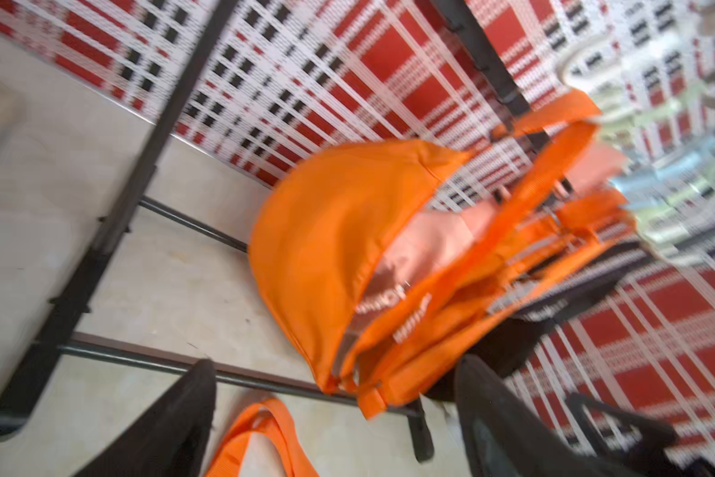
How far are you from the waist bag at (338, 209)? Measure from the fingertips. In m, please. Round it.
Approx. 0.26 m.
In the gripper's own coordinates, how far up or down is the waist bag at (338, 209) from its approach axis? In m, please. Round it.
0.08 m down.
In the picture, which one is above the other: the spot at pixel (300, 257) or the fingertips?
The spot at pixel (300, 257).
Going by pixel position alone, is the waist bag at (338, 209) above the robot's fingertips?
Yes.
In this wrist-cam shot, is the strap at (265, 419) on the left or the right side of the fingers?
Left.
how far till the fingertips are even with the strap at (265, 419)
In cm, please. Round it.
Approx. 16 cm.
